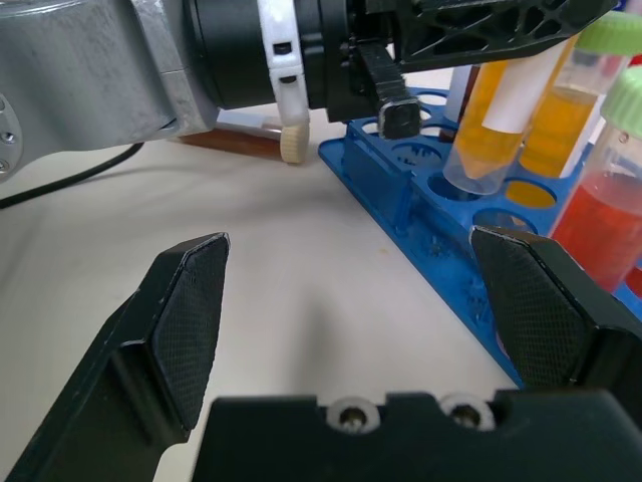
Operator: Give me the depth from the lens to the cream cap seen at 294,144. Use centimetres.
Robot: 27.2 centimetres
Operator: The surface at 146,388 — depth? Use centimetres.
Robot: 6.4 centimetres
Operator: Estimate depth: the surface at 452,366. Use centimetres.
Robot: 16.5 centimetres
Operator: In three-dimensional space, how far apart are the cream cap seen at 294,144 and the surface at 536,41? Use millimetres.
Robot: 170 millimetres
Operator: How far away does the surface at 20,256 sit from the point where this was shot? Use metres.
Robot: 0.200 metres
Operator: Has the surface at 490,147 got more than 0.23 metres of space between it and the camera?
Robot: no
